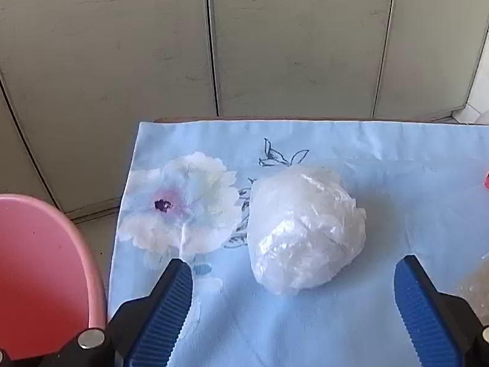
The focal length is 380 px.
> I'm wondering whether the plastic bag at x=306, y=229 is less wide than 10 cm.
Yes
